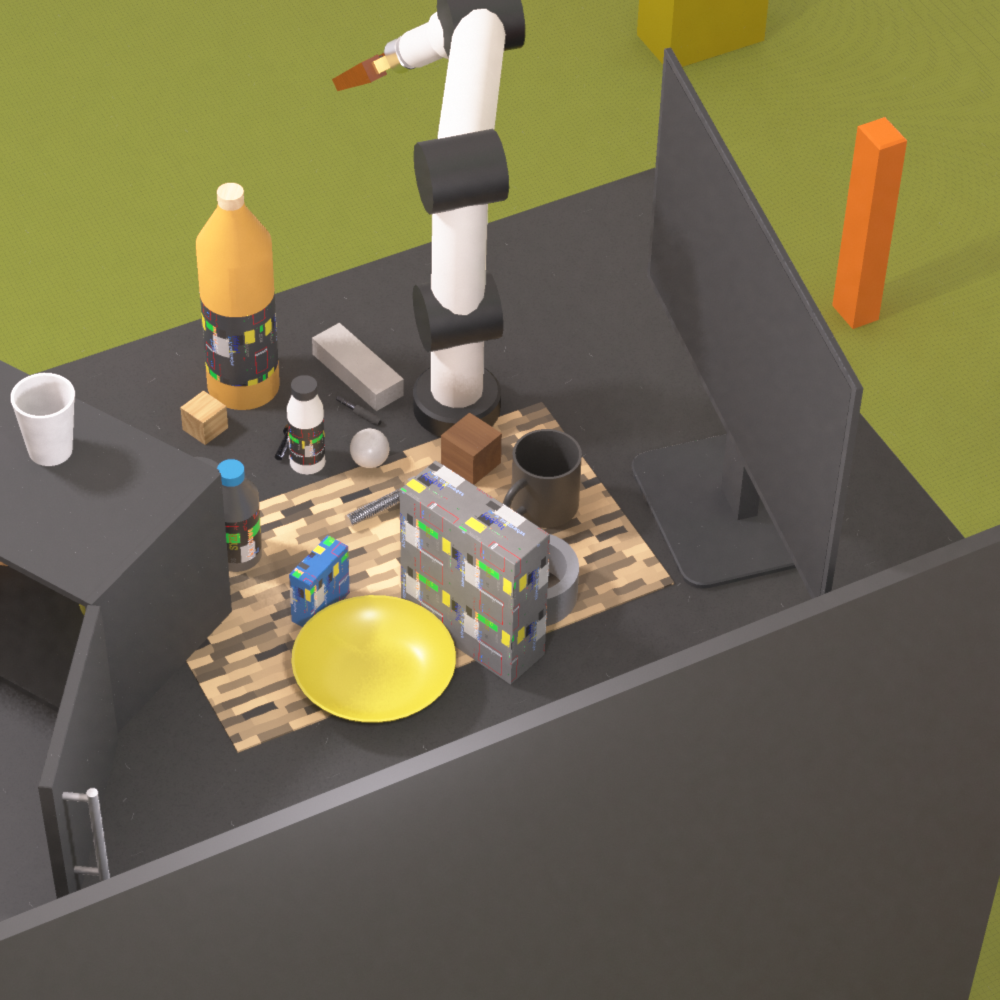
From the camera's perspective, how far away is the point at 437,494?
3078mm

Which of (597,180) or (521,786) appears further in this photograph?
(597,180)

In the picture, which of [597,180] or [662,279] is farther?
[597,180]

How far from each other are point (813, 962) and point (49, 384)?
1.192 meters

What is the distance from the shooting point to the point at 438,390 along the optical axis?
3396mm

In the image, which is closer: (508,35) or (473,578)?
(473,578)

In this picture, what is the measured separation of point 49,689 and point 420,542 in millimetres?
440

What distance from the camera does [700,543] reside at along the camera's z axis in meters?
3.299

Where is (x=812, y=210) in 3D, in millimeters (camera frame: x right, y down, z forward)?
(554, -513, 5036)

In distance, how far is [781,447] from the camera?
308.1 centimetres

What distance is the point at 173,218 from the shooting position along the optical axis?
4992 millimetres

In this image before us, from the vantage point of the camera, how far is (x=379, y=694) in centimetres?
314.3

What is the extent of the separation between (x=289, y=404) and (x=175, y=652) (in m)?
0.347

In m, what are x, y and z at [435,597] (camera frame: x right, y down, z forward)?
(-0.072, 0.108, 3.163)

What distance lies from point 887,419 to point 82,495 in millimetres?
1982

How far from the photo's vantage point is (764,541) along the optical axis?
3.303m

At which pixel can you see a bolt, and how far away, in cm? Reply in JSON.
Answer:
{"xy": [374, 507], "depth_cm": 331.5}

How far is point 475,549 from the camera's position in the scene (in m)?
3.048

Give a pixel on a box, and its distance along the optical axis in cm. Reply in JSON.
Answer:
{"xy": [319, 580], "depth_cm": 316.2}
